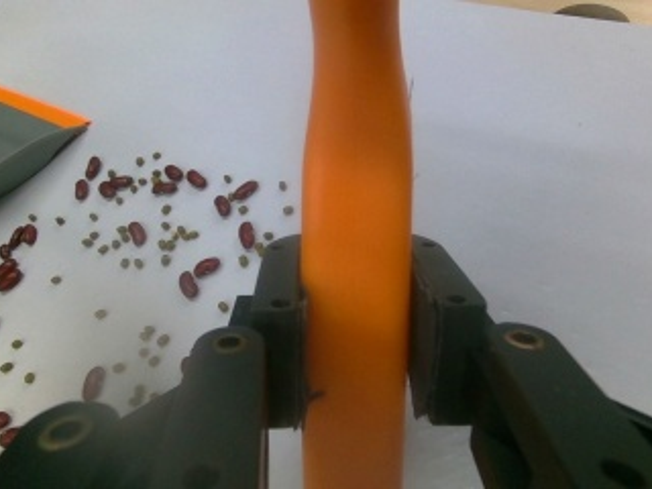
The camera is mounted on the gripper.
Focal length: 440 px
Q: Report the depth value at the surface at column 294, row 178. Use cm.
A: The camera is 25.0 centimetres from the surface at column 294, row 178.
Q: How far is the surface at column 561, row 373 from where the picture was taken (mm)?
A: It's about 62 millimetres away.
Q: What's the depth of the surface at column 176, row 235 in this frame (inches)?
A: 9.6 inches, roughly.
